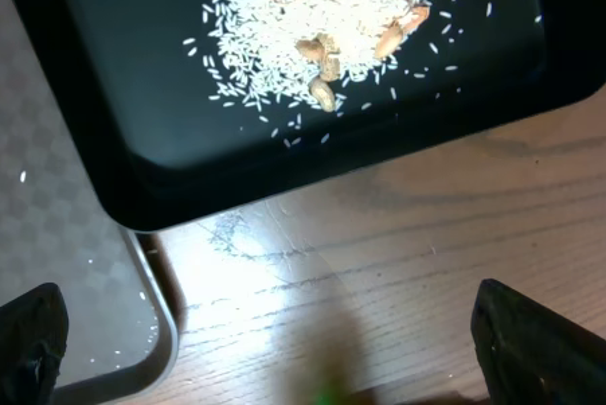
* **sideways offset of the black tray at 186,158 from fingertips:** left: 4.6 centimeters
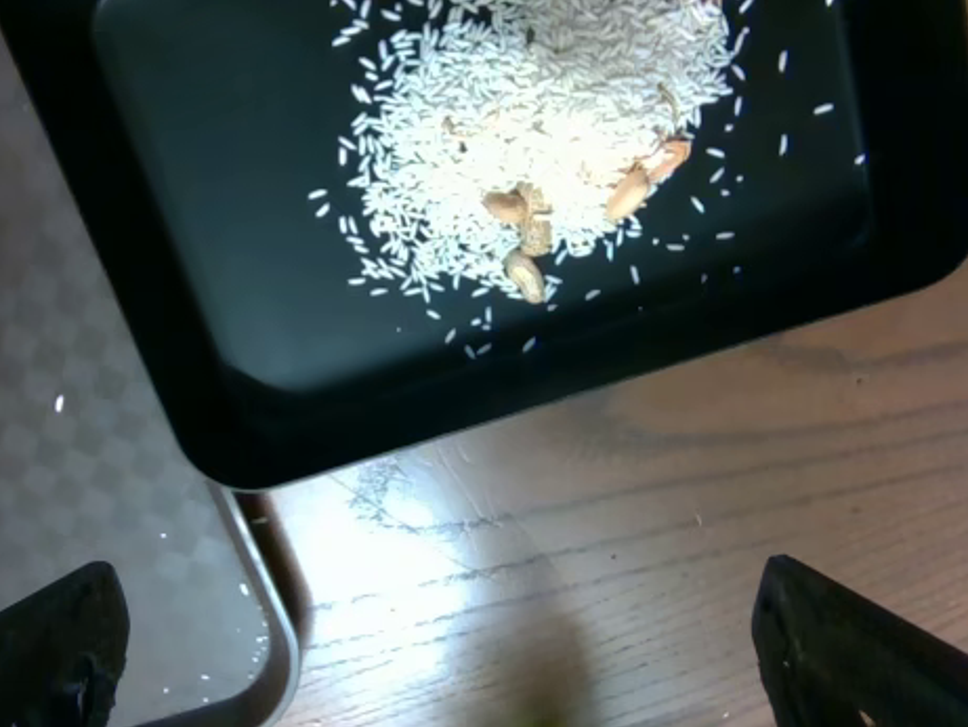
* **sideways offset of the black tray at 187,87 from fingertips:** left: 8.5 centimeters
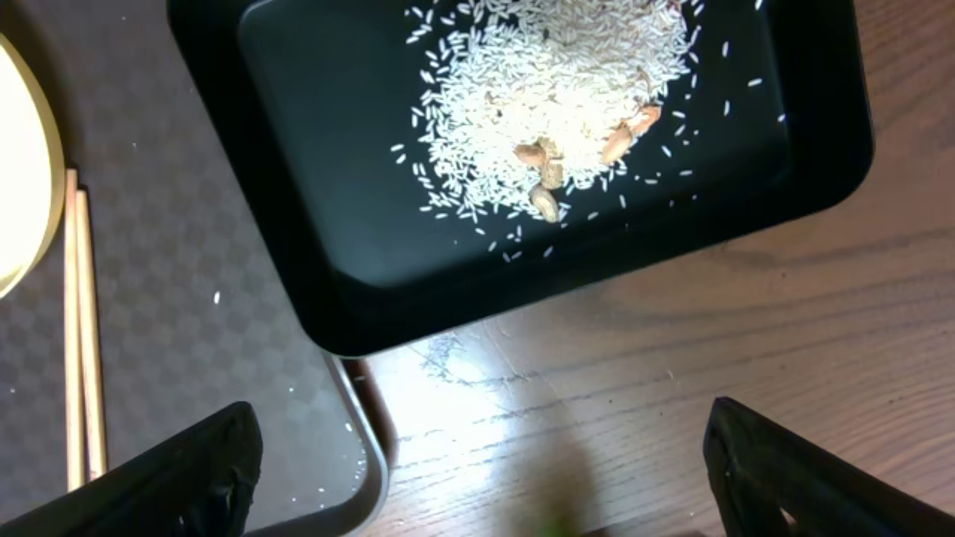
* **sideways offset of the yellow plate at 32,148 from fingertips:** left: 22.4 centimeters
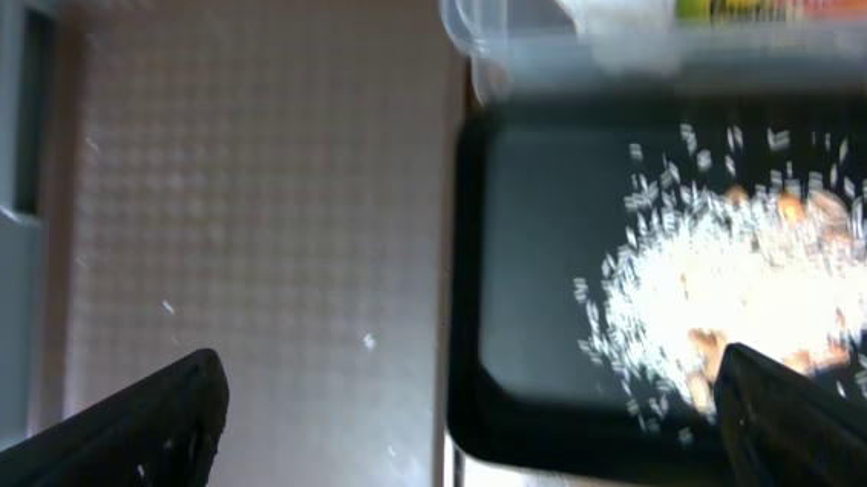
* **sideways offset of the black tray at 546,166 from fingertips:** right: 4.7 centimeters
